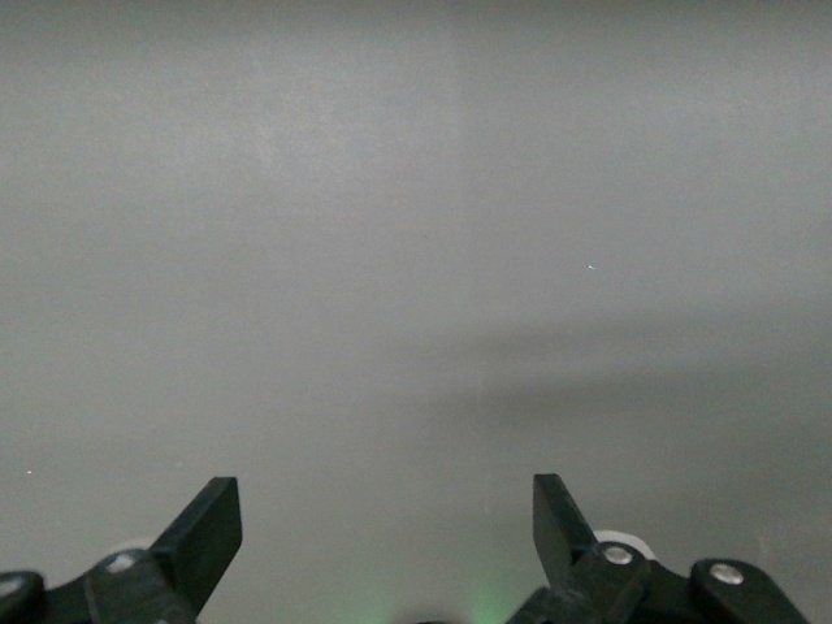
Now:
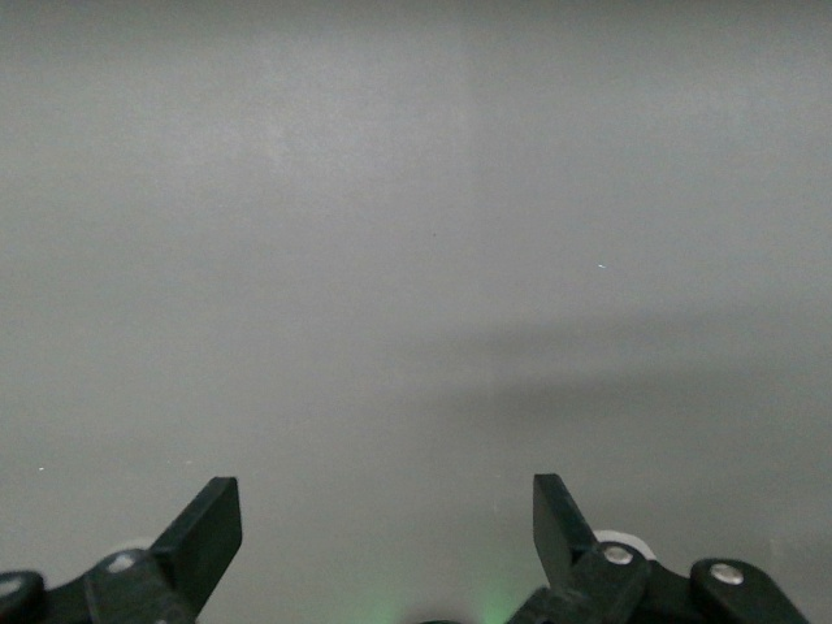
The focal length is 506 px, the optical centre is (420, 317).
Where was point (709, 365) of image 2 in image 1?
[698, 365]
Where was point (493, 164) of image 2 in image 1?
[483, 165]
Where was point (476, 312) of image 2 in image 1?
[467, 313]
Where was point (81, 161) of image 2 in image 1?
[69, 163]
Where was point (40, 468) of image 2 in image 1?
[29, 472]
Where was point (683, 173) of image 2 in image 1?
[671, 174]
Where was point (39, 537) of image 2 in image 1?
[28, 541]
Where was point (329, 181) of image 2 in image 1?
[320, 182]
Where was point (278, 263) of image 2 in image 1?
[269, 264]
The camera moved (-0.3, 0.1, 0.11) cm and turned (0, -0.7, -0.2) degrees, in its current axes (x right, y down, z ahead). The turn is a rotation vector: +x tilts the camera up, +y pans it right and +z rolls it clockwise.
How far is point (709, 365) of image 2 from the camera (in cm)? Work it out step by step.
Same point in image 1: (698, 365)
Lens distortion: small
With the camera's turn undone = (698, 365) rotated by (0, 0.7, 0.2) degrees = (706, 366)
Disparity in x = 706 - 709 = -3 px, too small to triangulate
Depth: about 59.7 cm
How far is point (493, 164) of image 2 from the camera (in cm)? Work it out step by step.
Same point in image 1: (483, 165)
Lens distortion: small
With the camera's turn undone = (483, 165) rotated by (0, 0.7, 0.2) degrees = (490, 165)
Disparity in x = 490 - 493 = -3 px, too small to triangulate
Depth: about 55.0 cm
